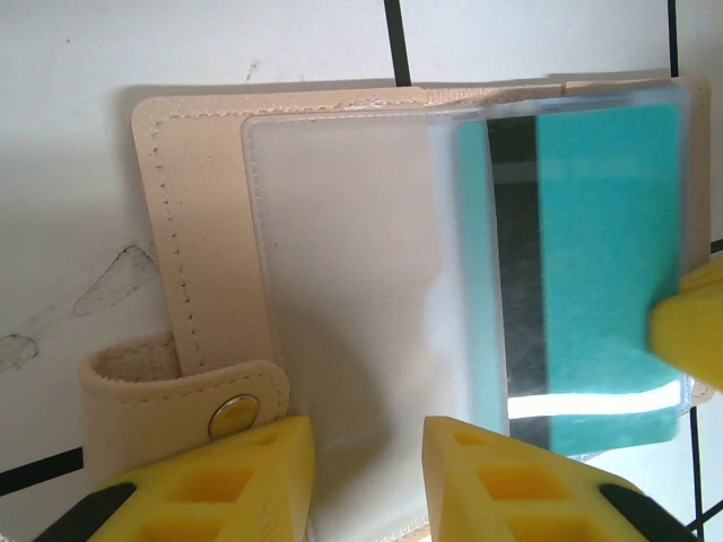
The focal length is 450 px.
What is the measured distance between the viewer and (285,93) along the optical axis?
0.285 ft

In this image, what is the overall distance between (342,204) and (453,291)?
0.107 ft

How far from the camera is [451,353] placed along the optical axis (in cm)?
10.3

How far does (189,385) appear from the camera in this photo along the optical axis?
7.1cm

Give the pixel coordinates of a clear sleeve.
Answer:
(339,282)

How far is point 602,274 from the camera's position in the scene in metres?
0.11

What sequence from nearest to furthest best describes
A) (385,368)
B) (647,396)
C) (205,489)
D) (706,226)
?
(205,489) < (385,368) < (647,396) < (706,226)

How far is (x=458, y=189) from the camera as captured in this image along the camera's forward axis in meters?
0.10

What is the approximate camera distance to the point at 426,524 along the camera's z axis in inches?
4.13

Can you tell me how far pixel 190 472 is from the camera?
0.224 ft

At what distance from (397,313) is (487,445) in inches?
1.28

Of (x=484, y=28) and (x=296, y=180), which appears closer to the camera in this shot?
(x=296, y=180)

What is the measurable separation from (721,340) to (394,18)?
0.10 m

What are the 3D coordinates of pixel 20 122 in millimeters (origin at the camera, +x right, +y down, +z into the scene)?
(-54, -24, 71)

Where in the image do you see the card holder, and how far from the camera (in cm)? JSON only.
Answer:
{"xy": [192, 226], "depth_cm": 8.1}

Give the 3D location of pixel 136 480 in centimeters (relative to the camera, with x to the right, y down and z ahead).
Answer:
(-3.3, 3.0, 6.5)

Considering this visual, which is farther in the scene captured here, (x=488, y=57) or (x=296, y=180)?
(x=488, y=57)

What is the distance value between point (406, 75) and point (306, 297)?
0.05 metres

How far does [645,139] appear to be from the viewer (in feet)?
0.38
